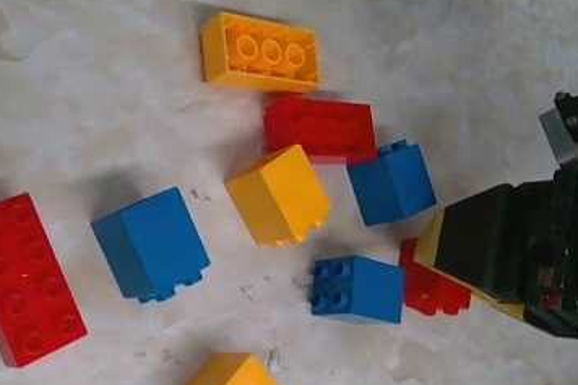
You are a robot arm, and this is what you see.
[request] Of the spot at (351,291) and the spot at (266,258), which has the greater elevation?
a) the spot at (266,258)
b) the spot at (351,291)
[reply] b
